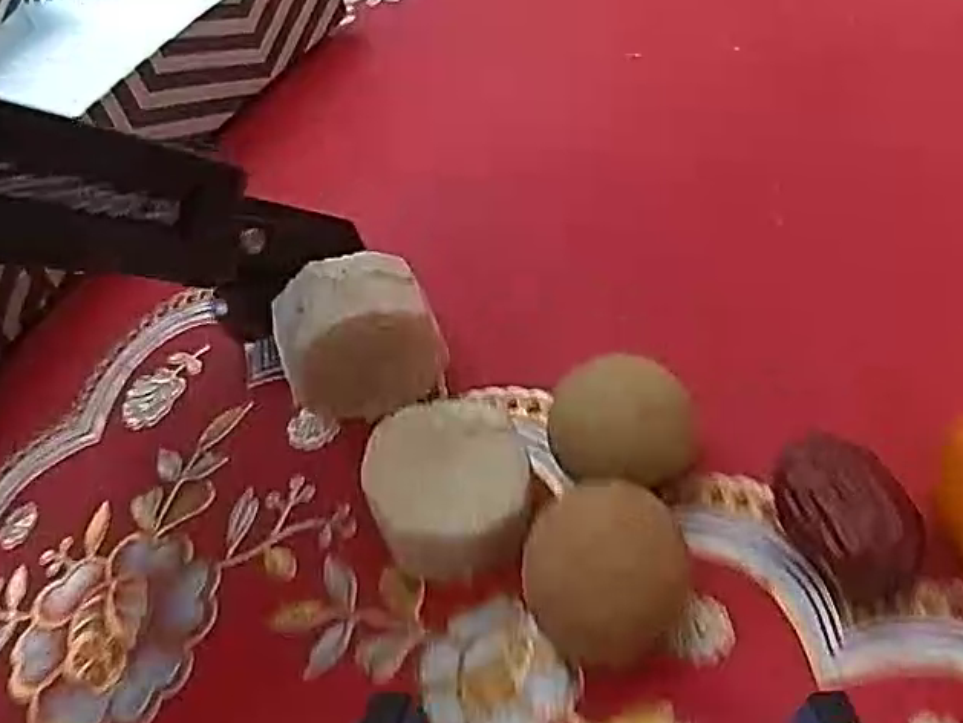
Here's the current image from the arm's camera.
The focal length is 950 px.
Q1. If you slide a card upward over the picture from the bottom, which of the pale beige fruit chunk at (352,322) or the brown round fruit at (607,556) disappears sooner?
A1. the brown round fruit

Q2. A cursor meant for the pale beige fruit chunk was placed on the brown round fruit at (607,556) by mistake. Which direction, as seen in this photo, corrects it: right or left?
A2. left

